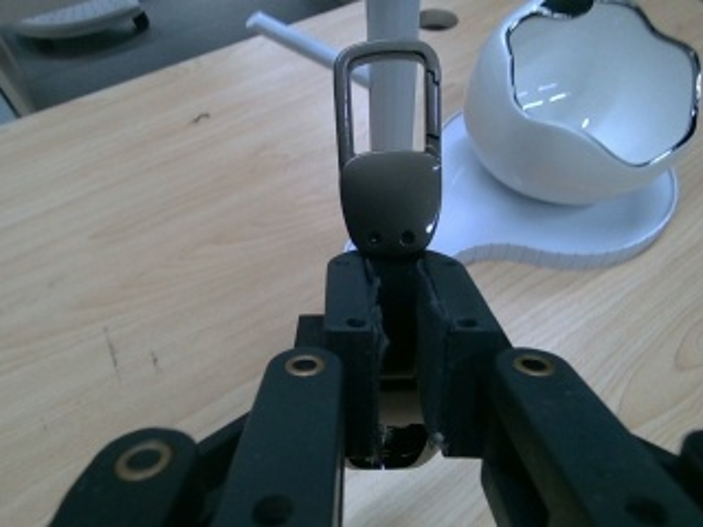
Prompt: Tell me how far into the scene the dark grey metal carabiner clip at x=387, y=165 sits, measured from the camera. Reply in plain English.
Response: Around 4.1 in.

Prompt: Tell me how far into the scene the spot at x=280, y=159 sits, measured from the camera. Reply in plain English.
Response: Around 14.7 in.

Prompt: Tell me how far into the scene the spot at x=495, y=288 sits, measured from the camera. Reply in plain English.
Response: Around 11.6 in.

